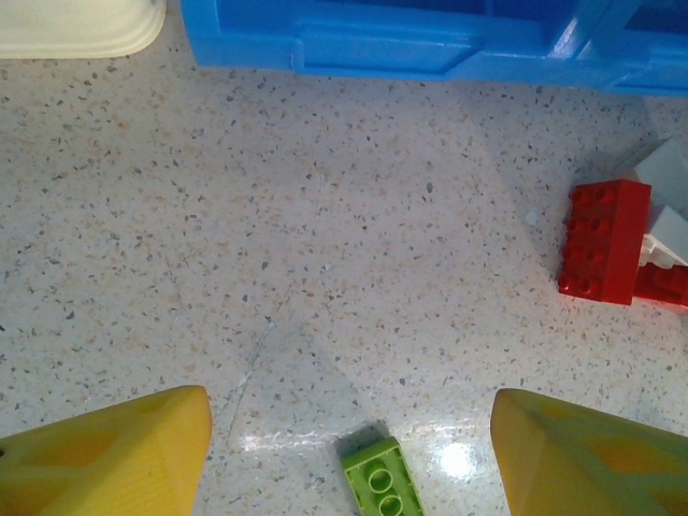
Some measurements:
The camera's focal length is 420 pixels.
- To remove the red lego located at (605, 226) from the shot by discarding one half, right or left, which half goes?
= right
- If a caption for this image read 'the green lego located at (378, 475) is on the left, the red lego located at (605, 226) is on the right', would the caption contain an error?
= no
